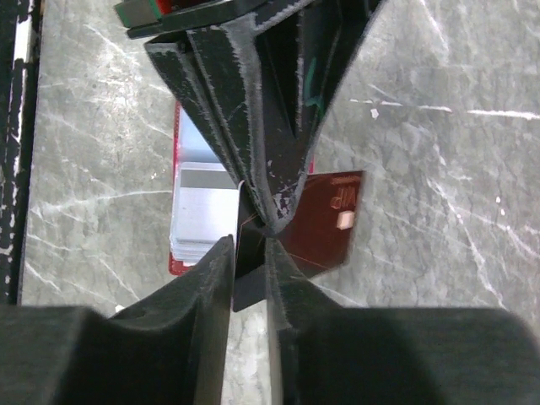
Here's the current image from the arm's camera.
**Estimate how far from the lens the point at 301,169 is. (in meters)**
0.140

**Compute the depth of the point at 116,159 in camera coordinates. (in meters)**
0.268

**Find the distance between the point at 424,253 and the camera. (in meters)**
0.290

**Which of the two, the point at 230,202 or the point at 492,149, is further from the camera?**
point at 492,149

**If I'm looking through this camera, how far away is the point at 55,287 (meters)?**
0.264

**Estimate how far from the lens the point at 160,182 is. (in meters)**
0.271

